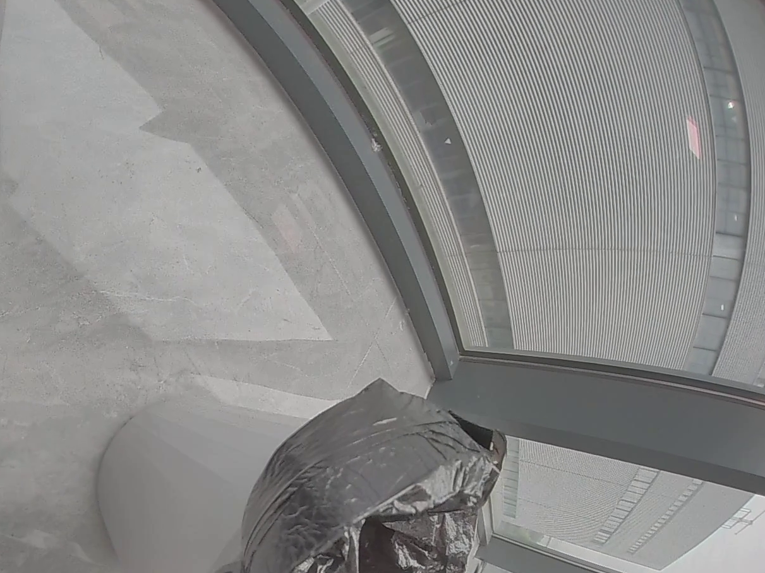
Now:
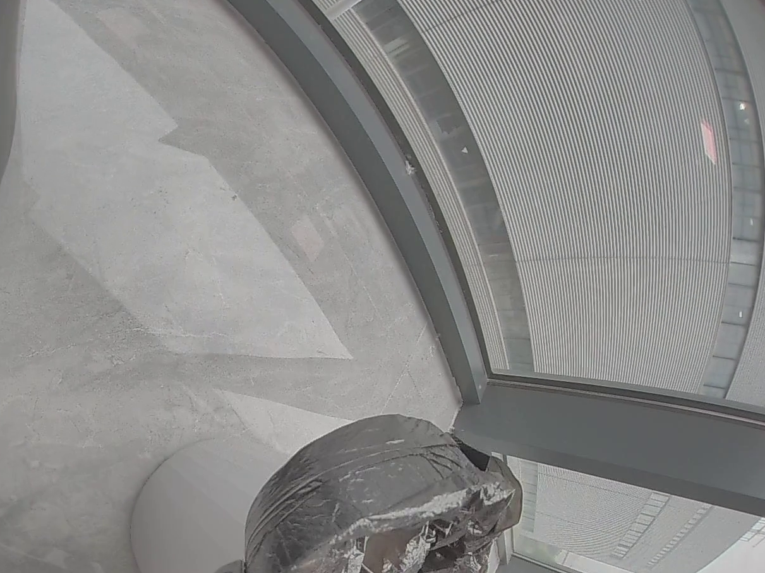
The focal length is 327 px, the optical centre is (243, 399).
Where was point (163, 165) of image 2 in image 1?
[131, 139]
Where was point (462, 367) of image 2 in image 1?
[432, 343]
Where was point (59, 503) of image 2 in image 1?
[28, 461]
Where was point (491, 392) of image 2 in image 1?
[464, 369]
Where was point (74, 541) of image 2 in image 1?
[43, 500]
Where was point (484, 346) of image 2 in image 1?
[455, 322]
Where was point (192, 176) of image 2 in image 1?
[159, 149]
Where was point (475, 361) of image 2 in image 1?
[447, 338]
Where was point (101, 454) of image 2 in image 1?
[68, 412]
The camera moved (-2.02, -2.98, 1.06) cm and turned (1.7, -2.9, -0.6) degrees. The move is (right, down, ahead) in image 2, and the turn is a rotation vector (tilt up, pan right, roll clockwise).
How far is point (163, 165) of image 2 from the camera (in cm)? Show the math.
Match in image 1: (131, 139)
Lens distortion: too large to triangulate
Depth ≈ 26.3 cm
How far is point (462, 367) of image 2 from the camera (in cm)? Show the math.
Match in image 1: (432, 343)
Lens distortion: too large to triangulate
Depth ≈ 59.5 cm
